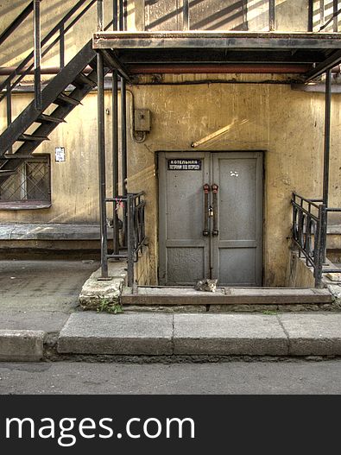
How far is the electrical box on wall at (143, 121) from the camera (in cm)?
868.8
